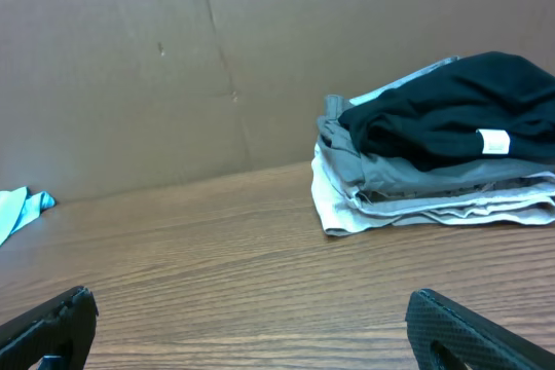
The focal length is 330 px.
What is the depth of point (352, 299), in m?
0.319
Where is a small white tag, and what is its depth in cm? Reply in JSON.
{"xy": [494, 137], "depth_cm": 35.7}
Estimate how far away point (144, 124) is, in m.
0.638
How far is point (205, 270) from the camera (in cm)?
40.9
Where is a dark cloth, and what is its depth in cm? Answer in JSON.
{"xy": [490, 91], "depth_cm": 41.3}
